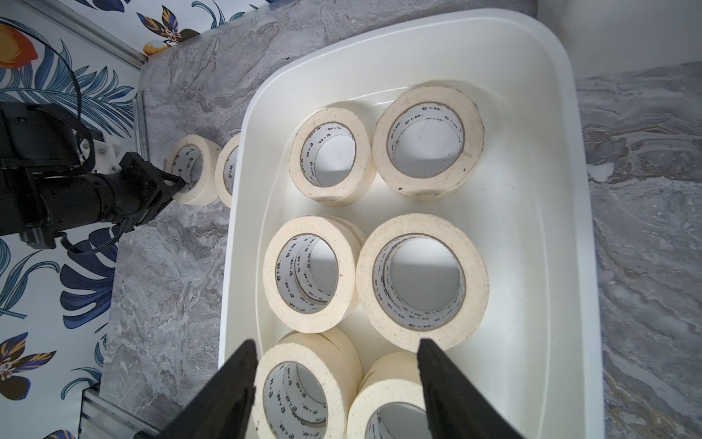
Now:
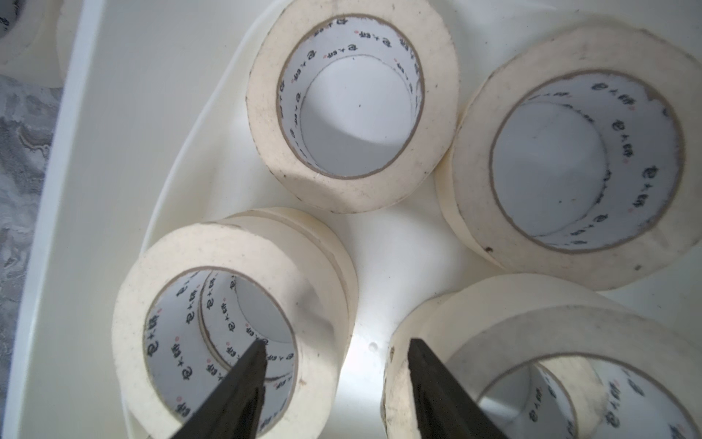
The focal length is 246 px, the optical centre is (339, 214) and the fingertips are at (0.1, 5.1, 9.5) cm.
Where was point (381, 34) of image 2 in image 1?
[335, 126]
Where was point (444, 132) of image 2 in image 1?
[367, 150]
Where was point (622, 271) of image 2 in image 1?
[458, 174]
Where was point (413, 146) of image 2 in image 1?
[356, 161]
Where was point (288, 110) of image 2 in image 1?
[307, 169]
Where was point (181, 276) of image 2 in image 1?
[289, 241]
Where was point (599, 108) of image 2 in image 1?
[436, 114]
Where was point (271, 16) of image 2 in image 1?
[292, 137]
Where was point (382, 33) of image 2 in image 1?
[335, 126]
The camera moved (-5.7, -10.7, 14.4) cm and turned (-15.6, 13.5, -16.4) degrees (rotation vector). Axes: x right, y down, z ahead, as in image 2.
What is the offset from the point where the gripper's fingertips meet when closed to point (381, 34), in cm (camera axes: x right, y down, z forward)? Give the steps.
Same point in image 1: (335, 126)
Lens distortion: small
With the camera's turn undone = (335, 126) rotated by (15.6, -13.5, 16.4) degrees = (312, 32)
Shift in x = 312 − 381 = -69 px
Pixels from centre = 312 − 339 = -27 px
Depth = (focal length × move right − pixels from centre × move ahead) ÷ shift = (246 × (-5.7) − (-27) × 14.4) ÷ (-69) = (-1402.2 − (-388.8)) ÷ (-69) = -1013.4 ÷ (-69) = 14.7 cm
Right of the camera ≈ 2.5 cm
Down from the camera ≈ -10.1 cm
Offset = (right, down, depth) − fingertips = (2.5, -10.1, 14.7) − (0.1, 5.1, 9.5) = (2.4, -15.2, 5.2) cm
Between the fingers? no
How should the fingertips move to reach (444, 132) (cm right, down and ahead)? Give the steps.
Same point in image 1: (367, 150)
Lens distortion: small
With the camera's turn undone = (367, 150) rotated by (15.6, -13.5, 16.4) degrees = (338, 76)
Shift in x = 338 − 444 = -106 px
Pixels from centre = 338 − 339 = -1 px
Depth = (focal length × move right − pixels from centre × move ahead) ÷ shift = (246 × (-5.7) − (-1) × 14.4) ÷ (-106) = (-1402.2 − (-14.4)) ÷ (-106) = -1387.8 ÷ (-106) = 13.1 cm
Right of the camera ≈ 5.6 cm
Down from the camera ≈ -4.1 cm
Offset = (right, down, depth) − fingertips = (5.6, -4.1, 13.1) − (0.1, 5.1, 9.5) = (5.5, -9.2, 3.6) cm
Between the fingers? no
